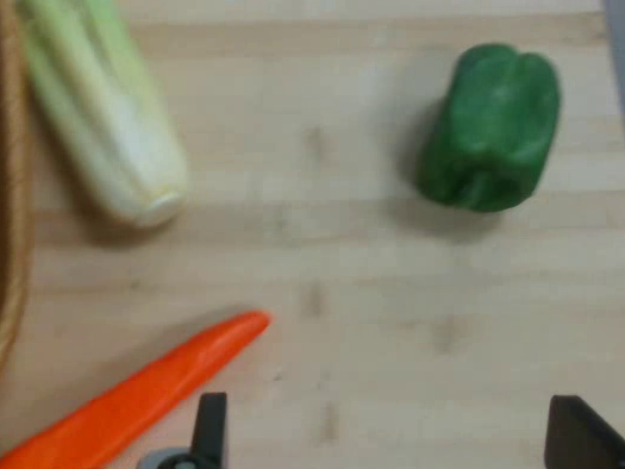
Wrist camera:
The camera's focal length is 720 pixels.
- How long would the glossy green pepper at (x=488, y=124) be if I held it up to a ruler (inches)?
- 3.5 inches
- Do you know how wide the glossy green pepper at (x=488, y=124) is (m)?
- 0.061 meters
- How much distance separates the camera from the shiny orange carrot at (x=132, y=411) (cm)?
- 36.9 centimeters
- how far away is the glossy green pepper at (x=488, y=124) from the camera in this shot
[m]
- 0.373 meters
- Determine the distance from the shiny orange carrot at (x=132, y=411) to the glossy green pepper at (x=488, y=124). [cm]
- 23.5 centimeters
